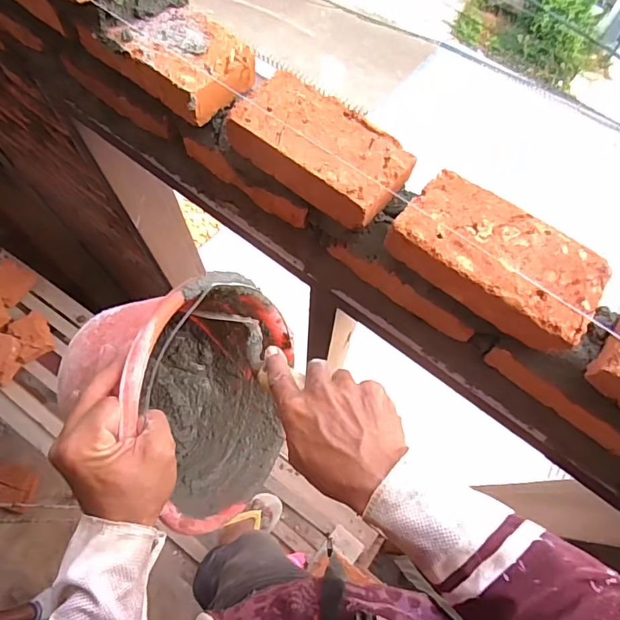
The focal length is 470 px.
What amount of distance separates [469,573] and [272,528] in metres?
1.10

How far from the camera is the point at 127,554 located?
1.081 ft

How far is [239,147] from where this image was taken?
0.54 meters

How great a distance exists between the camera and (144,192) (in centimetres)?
110.4

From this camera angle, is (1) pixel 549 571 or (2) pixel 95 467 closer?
(1) pixel 549 571

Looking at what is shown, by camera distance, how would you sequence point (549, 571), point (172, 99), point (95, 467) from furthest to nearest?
point (172, 99), point (95, 467), point (549, 571)

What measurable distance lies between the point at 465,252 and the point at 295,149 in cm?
20.3

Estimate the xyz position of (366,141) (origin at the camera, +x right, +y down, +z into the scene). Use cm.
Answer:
(6.1, -18.1, 50.7)

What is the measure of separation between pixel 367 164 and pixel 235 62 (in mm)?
199

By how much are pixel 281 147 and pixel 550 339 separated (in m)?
0.32

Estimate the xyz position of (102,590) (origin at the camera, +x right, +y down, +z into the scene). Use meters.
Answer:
(-0.138, 0.187, 0.315)

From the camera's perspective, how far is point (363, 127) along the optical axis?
514mm

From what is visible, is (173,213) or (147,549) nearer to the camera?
(147,549)

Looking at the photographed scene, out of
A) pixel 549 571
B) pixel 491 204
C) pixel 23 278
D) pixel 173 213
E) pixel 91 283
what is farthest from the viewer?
pixel 91 283

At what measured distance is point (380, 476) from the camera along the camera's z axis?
325 millimetres

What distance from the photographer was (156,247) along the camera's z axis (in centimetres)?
125.0

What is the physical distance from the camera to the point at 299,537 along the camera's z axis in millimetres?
1309

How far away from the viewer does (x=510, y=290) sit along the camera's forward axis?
435 millimetres

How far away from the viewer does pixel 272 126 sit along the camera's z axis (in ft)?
1.65

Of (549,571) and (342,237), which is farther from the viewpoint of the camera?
(342,237)

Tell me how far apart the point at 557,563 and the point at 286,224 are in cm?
45.4

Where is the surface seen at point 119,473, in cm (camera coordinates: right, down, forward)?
(-13.1, 11.3, 32.6)

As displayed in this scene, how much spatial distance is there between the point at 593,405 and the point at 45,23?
0.78 m
